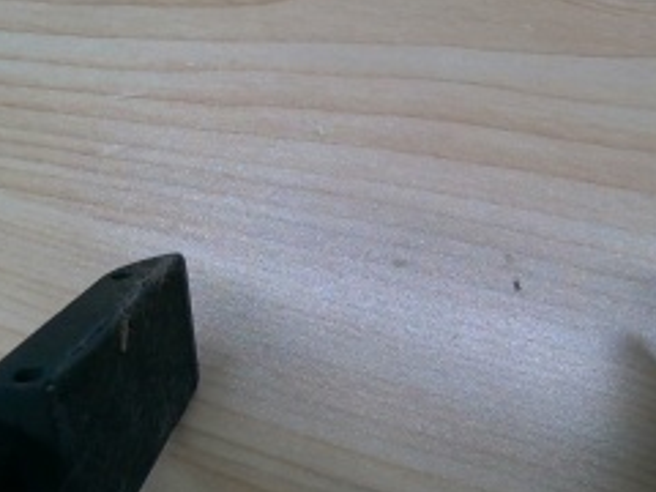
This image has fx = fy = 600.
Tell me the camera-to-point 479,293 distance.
10.5 centimeters
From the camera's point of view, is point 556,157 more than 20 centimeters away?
no
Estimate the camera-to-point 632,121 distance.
12.1 centimeters
